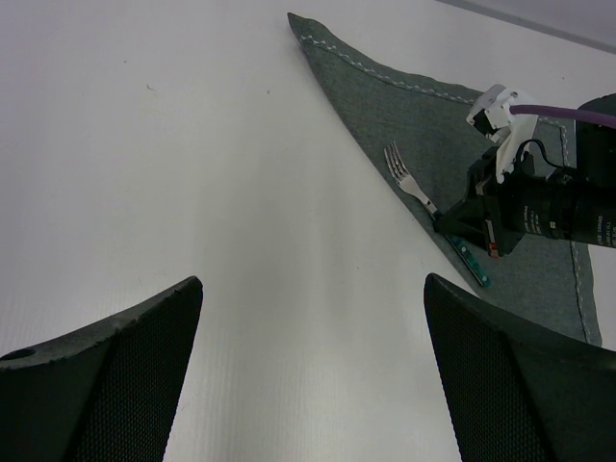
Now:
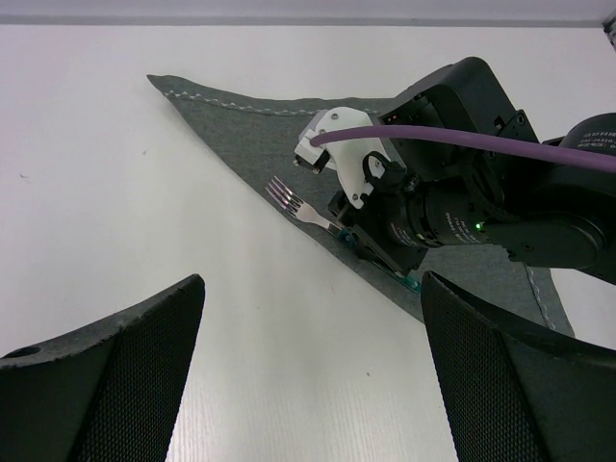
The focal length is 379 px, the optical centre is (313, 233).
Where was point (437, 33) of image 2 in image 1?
[540, 39]
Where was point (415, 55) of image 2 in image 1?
[518, 57]
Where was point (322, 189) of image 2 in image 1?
[425, 168]
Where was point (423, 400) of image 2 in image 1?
hidden
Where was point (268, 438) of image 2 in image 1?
[355, 383]
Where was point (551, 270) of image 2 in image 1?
[593, 285]
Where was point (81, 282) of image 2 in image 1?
[203, 209]
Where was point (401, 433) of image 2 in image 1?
hidden
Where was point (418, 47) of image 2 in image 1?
[521, 50]
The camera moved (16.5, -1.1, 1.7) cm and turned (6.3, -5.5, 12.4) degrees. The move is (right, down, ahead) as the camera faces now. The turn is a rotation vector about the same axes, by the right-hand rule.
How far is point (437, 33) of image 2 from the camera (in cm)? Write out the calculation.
Same point in image 1: (540, 39)
Lens distortion: small
With the camera's turn undone = (540, 39) rotated by (-6.3, 5.5, -12.4) degrees = (534, 32)
Disparity in x = 534 - 437 = 97 px
Pixels from centre = 534 - 313 = 221 px
Depth = (focal length × move right - pixels from centre × move ahead) / disparity = (379 × 16.5 - 221 × 1.7) / 97 = (6253.5 - 375.7) / 97 = 5877.8 / 97 = 60.6 cm
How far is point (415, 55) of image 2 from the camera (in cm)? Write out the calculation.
Same point in image 1: (518, 57)
Lens distortion: small
With the camera's turn undone = (518, 57) rotated by (-6.3, 5.5, -12.4) degrees = (516, 54)
Disparity in x = 516 - 415 = 101 px
Pixels from centre = 516 - 313 = 203 px
Depth = (focal length × move right - pixels from centre × move ahead) / disparity = (379 × 16.5 - 203 × 1.7) / 101 = (6253.5 - 345.1) / 101 = 5908.4 / 101 = 58.5 cm
